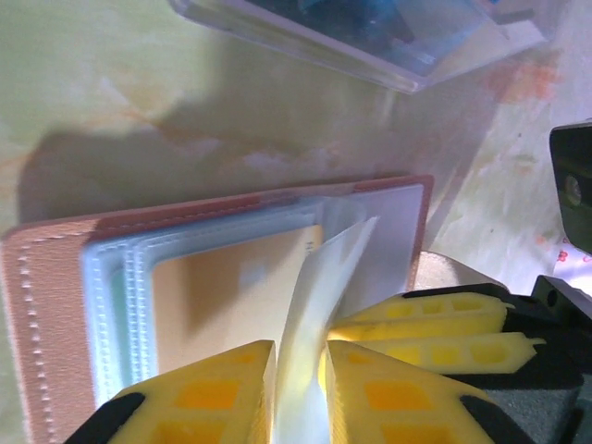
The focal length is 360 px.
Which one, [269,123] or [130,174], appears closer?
[130,174]

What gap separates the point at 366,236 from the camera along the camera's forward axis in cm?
14.0

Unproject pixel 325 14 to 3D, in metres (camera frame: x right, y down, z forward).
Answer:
(0.007, -0.052, 0.091)

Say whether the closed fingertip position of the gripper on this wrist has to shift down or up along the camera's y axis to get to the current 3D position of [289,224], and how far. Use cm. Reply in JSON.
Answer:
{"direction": "up", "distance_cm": 2.9}

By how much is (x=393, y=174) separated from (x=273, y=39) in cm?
8.2

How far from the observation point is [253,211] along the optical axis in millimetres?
98

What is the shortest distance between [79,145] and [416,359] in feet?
0.33

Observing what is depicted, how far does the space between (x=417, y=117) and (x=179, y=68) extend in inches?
4.34

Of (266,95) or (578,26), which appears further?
(578,26)

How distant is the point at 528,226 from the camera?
1.171ft

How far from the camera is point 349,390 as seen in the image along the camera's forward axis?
6.6 centimetres

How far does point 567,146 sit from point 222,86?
11.2 cm

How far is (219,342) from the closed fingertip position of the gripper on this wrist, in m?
0.02

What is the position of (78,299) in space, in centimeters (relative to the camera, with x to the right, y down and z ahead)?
(-4.4, 1.6, 7.4)

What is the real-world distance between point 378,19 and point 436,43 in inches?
1.19

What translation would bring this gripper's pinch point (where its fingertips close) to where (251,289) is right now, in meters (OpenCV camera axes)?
(-0.013, -0.011, 0.004)

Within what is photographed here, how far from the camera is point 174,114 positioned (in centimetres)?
8.4

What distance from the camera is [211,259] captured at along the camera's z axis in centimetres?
8.8

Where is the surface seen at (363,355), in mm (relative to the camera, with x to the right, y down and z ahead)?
(15, 30, 81)

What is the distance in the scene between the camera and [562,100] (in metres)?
0.32

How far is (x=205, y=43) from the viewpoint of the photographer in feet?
0.28

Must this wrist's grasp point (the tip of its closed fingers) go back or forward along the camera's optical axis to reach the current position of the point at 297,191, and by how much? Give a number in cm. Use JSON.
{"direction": "forward", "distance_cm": 2.2}

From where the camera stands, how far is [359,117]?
0.428 feet

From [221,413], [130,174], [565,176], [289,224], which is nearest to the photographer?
[221,413]

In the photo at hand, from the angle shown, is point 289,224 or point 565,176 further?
point 565,176

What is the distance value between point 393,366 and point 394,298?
2.93 inches

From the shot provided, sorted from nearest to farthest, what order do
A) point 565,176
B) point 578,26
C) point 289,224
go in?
point 289,224, point 565,176, point 578,26
